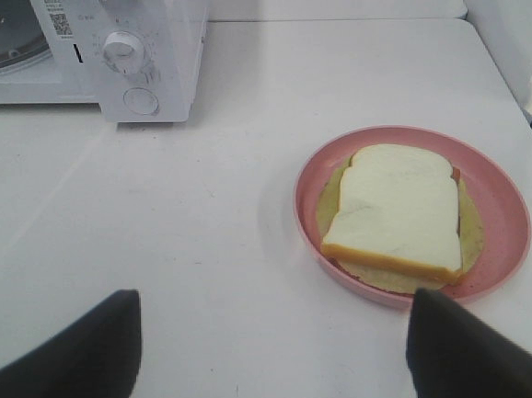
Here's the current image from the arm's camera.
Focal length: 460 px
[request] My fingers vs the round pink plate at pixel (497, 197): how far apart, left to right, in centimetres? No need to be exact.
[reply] right by 22 cm
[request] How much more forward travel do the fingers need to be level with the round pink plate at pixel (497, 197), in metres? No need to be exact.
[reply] about 0.31 m
